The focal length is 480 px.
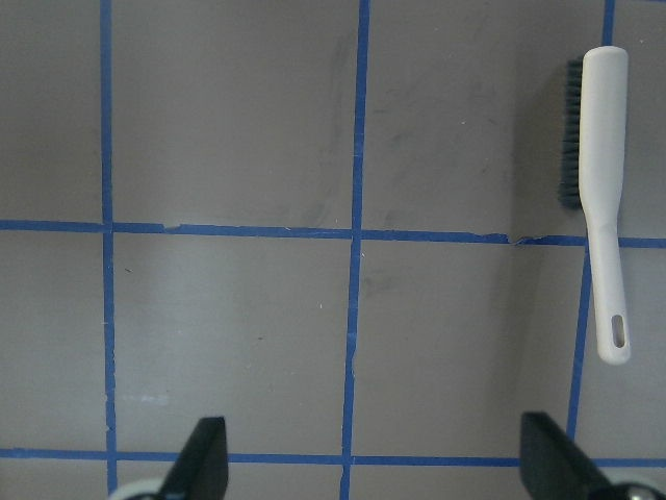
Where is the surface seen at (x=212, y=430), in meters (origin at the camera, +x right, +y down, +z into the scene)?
(-0.035, 0.051, 0.133)

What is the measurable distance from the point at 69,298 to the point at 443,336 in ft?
1.25

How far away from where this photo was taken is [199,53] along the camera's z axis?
1.494 feet

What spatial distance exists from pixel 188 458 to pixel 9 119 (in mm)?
470

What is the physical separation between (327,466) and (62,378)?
0.944 ft

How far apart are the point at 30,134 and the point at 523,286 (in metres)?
0.51

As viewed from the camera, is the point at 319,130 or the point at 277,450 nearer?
the point at 319,130

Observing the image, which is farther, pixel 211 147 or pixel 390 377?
pixel 390 377

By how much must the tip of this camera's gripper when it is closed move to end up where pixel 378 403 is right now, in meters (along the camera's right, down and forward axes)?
(0.030, 0.104, 0.344)

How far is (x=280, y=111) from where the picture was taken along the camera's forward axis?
464 mm

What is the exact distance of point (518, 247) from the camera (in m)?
0.49

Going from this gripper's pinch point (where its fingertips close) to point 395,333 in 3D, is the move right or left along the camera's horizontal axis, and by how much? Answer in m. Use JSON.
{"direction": "right", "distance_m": 0.047}

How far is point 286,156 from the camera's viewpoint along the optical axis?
47.0 centimetres

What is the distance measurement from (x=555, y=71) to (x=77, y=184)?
0.48 m

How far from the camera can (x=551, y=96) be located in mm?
471

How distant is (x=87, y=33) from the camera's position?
44.9 cm

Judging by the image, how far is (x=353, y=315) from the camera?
49.1cm

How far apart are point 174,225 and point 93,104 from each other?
0.14 m

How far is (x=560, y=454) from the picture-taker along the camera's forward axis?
12.0cm

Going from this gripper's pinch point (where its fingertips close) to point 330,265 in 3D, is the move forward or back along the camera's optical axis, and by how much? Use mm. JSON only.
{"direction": "forward", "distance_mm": 325}

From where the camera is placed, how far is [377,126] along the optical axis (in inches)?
18.47

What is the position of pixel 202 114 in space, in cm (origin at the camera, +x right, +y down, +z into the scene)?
(-13.2, -12.8, 46.2)

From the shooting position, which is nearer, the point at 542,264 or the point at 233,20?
the point at 233,20

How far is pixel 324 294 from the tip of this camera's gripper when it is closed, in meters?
0.33

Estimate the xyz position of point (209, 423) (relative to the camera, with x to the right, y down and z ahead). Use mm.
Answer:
(-37, 50, 136)
